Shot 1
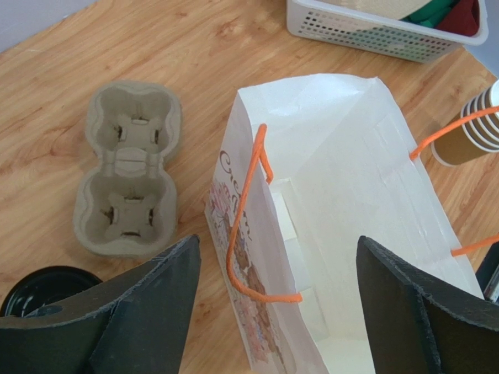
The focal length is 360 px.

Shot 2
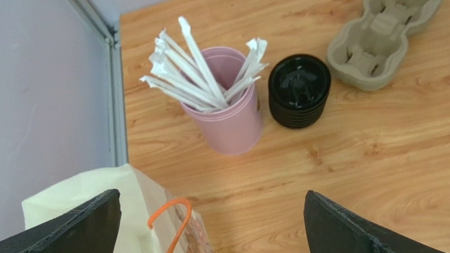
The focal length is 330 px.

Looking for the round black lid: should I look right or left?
right
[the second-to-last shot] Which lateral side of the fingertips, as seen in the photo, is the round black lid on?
left
